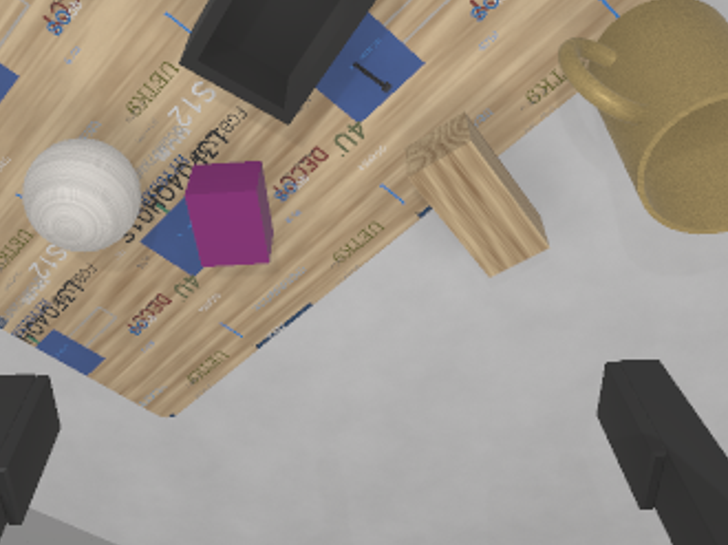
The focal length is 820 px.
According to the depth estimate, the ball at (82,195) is 44.3 cm from the camera.
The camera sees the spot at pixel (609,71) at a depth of 42.8 cm.
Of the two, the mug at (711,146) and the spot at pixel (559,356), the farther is the spot at pixel (559,356).
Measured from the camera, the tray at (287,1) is 43.1 cm away.
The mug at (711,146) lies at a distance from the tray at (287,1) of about 24.0 cm.
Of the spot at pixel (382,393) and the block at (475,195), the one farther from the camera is the spot at pixel (382,393).
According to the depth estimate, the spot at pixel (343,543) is 77.1 cm from the camera.
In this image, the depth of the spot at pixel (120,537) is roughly 76.5 cm.
